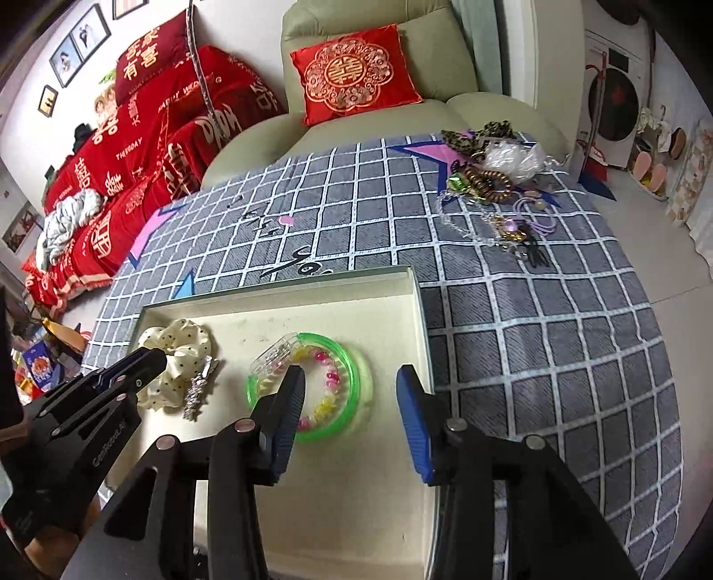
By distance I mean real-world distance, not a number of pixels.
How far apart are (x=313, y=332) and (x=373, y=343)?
0.165ft

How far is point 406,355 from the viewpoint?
19.2cm

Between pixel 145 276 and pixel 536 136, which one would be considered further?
pixel 536 136

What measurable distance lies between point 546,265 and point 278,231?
0.945 ft

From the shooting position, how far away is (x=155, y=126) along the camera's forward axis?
3.341 feet

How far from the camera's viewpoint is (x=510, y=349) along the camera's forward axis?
0.174 meters

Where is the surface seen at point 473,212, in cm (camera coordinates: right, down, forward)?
(12.9, -9.6, 25.3)

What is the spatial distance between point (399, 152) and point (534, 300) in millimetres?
276

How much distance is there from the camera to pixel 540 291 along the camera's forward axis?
7.49 inches

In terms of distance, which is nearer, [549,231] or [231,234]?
[549,231]

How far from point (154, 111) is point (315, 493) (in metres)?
1.820

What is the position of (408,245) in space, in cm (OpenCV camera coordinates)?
(5.5, -5.5, 24.6)

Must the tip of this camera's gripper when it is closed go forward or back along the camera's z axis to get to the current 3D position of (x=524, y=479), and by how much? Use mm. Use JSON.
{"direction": "back", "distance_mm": 74}

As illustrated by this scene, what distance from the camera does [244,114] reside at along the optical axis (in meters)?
0.985

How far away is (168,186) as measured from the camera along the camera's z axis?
77.7cm

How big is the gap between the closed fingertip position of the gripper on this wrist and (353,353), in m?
0.072

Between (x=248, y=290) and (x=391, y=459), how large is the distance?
0.172 meters

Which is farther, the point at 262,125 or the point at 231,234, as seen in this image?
the point at 262,125

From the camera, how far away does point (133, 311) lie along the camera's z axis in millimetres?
311

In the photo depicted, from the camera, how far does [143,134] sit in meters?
1.040

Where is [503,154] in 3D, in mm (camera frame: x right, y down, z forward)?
(172, -169, 237)

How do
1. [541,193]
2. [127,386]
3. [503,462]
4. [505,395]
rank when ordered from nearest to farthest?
[503,462] → [127,386] → [505,395] → [541,193]

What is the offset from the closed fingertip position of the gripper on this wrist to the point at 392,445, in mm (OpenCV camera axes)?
(27, 54, 31)

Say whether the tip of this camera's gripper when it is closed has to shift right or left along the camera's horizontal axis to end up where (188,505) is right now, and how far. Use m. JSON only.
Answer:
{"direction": "left", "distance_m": 0.049}

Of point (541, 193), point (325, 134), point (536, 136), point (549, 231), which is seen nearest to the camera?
point (549, 231)

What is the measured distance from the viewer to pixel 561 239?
21.3 cm

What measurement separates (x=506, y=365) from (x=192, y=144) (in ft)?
3.285
